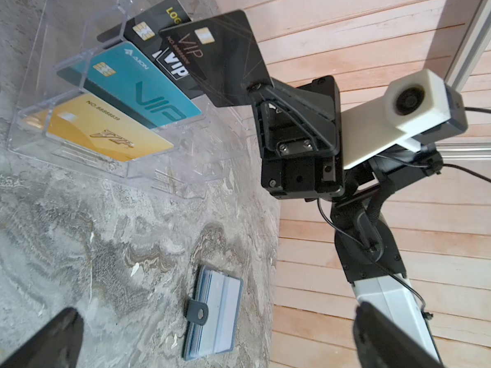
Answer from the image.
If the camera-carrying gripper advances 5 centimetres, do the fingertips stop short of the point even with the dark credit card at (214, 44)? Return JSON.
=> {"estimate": true}
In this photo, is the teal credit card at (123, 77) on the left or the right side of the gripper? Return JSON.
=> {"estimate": "left"}
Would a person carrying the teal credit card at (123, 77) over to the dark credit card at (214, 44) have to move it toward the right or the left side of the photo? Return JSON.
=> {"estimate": "right"}
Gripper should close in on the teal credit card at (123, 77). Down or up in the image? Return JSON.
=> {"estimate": "up"}
